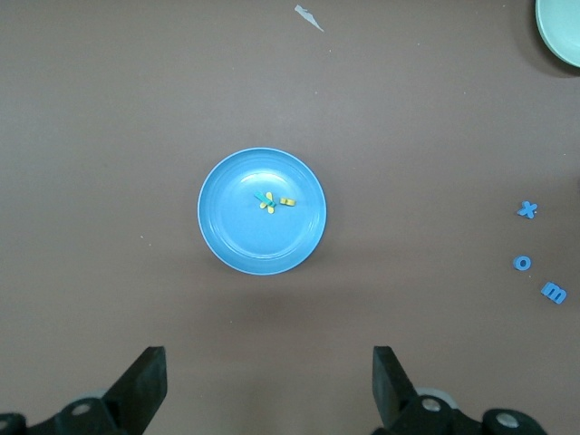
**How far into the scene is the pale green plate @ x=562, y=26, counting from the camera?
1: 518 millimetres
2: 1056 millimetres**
1

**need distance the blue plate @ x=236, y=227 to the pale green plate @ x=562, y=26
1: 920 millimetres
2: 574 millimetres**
2

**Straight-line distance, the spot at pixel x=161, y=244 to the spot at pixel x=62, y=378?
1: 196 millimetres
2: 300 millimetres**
2

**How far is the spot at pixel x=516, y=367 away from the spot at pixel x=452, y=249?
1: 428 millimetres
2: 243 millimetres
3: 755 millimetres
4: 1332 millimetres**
2

